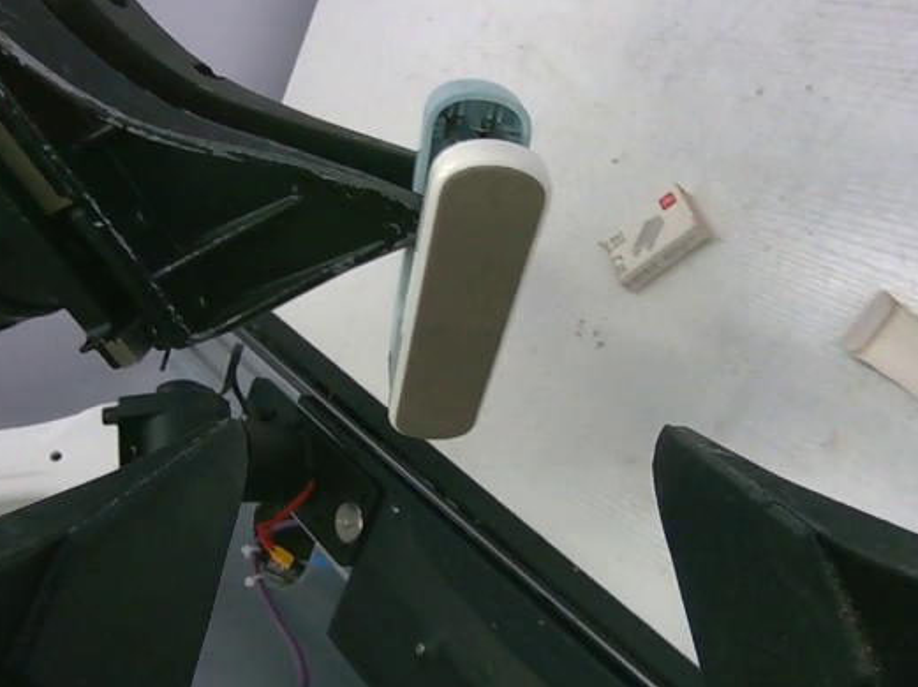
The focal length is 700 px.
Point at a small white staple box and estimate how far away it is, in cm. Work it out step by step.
Pixel: (645, 249)
Opposite edges: (613, 266), (697, 208)
Size in pixels = √((697 - 613)² + (266 - 208)²) = 102 px
Actual size ≈ 5.2 cm
Distance = focal length × actual size / size in pixels = 700 × 5.2 / 102 = 35.7 cm
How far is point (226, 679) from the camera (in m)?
0.602
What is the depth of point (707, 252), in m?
0.356
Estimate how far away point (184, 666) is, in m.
0.115
